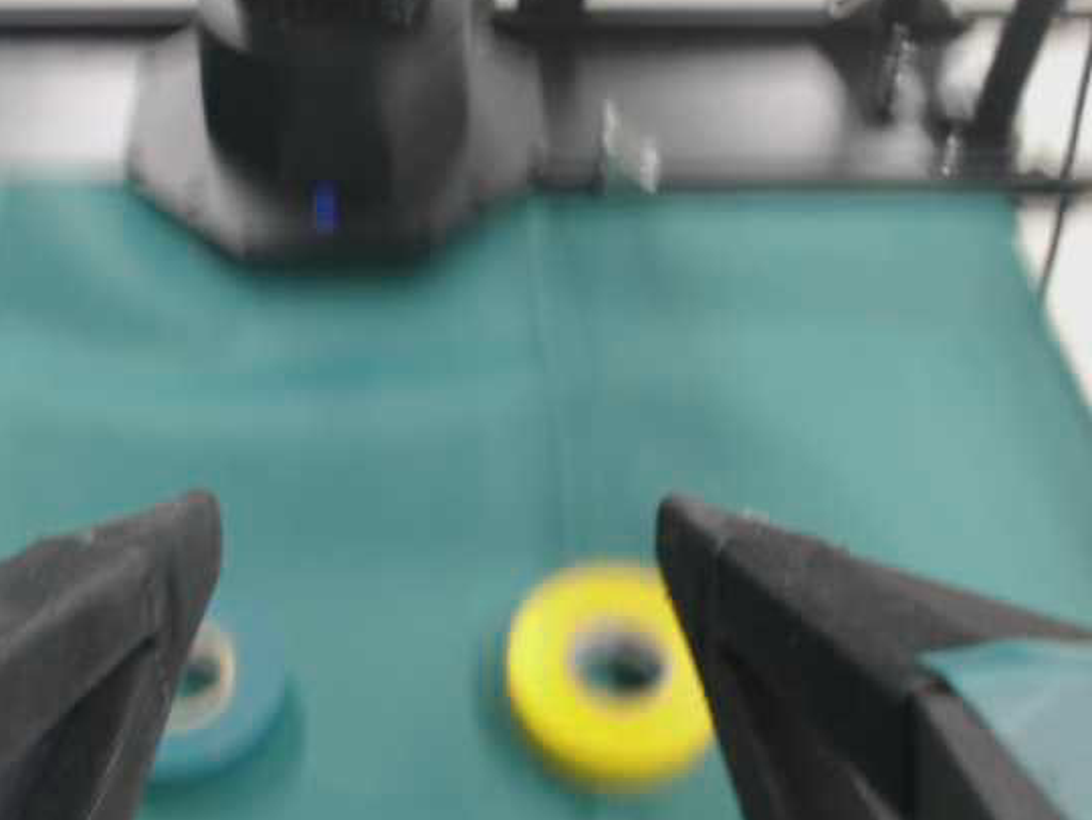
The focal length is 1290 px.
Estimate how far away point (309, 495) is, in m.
0.498
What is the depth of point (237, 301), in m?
0.562
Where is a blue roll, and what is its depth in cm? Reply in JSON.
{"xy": [219, 722], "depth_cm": 42.3}
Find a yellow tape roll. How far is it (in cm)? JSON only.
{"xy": [600, 673], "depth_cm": 44.1}
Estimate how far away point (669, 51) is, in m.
0.709
